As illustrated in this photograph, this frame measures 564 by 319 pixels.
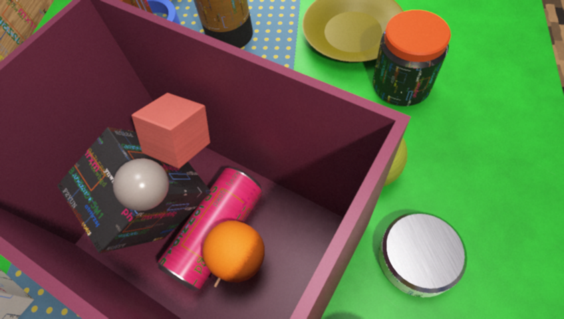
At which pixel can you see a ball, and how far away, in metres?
(140,184), 0.286 metres

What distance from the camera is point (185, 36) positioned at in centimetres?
29.6

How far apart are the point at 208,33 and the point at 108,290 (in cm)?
40.3

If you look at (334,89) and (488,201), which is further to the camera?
(488,201)

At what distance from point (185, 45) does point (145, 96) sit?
0.163 m

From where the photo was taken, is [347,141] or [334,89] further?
[347,141]

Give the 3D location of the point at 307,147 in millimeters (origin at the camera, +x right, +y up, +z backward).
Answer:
(23, 11, -339)

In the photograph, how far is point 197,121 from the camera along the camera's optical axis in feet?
1.133

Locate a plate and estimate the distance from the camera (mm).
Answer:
(348,27), 584 mm

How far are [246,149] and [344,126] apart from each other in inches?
6.73

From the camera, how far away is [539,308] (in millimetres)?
382

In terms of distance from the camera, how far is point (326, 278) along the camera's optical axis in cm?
19.8

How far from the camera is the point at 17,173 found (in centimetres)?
34.2

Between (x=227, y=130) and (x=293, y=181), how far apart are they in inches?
3.72

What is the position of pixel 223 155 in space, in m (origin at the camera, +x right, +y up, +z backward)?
(-0.076, 0.005, -0.488)

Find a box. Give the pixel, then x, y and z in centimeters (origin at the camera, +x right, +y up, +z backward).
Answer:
[103,204], at (-16.4, -4.1, -34.3)

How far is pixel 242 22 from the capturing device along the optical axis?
55.0 centimetres

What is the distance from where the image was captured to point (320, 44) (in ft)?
1.835

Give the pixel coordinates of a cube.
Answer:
[171, 129]

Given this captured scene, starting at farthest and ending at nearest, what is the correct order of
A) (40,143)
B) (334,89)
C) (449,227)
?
(449,227) > (40,143) > (334,89)

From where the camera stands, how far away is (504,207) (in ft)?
1.425
